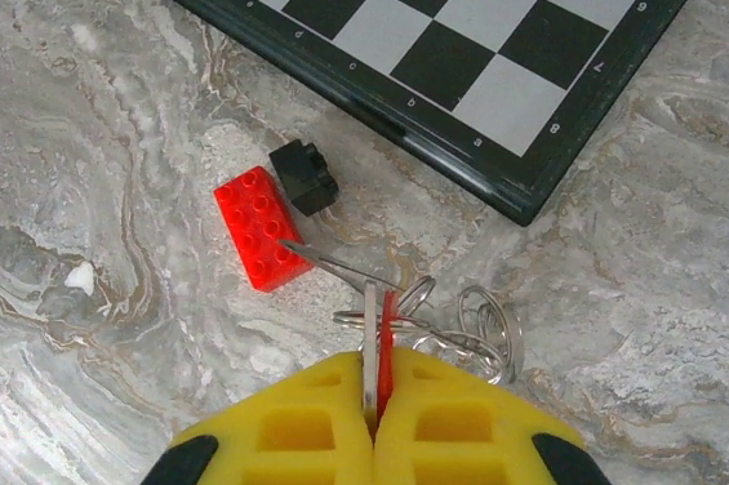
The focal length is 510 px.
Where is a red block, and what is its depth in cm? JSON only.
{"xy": [256, 214], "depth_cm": 27.4}
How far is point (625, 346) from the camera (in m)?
0.240
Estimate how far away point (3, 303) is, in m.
0.310
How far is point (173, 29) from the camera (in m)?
0.352
